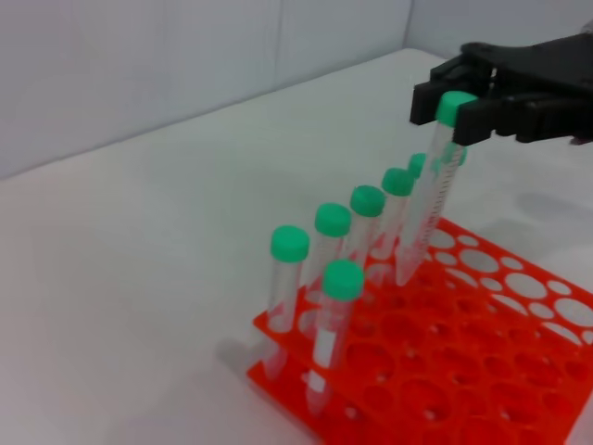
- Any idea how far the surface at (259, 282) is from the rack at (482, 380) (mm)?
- ~186mm.
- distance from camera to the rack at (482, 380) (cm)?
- ~33.3cm.
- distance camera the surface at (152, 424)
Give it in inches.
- ~13.2in.
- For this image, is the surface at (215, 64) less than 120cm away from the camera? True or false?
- True.
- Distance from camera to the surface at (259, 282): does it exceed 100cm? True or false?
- False.
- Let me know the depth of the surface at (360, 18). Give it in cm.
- ~88.6cm.
